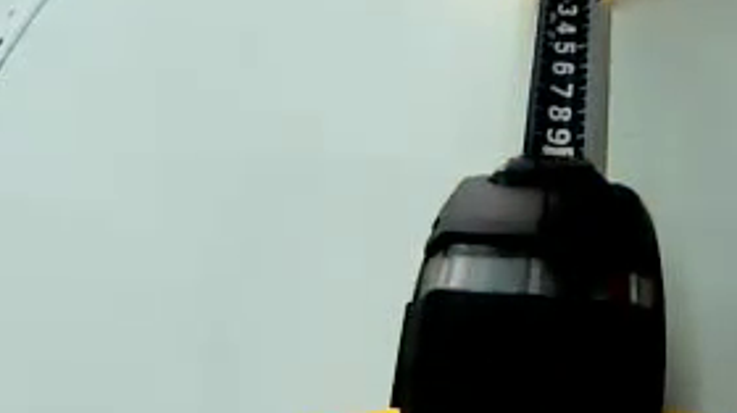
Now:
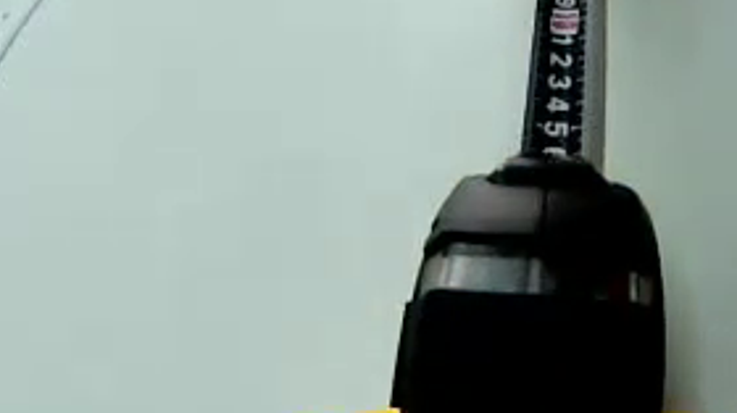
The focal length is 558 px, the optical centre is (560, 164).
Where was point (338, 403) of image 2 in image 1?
[338, 404]
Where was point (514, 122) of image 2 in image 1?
[518, 127]
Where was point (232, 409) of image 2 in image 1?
[234, 408]
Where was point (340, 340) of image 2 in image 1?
[343, 341]
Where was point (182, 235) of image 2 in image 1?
[187, 236]
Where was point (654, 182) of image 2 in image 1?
[656, 188]
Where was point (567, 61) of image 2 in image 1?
[570, 67]
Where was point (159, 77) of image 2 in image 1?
[165, 79]
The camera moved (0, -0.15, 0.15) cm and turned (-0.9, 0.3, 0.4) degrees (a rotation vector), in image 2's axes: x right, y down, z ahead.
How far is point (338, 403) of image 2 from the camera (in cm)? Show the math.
Same point in image 1: (338, 404)
Lens distortion: too large to triangulate
Depth by eye ≈ 15.0 cm
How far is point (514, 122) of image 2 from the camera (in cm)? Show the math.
Same point in image 1: (518, 127)
Lens distortion: small
Corrected for the turn = (518, 127) rotated by (0.9, -0.3, -0.4) degrees = (515, 118)
Parallax in y = 118 - 122 = -4 px, too small to triangulate
Depth by eye ≈ 20.5 cm
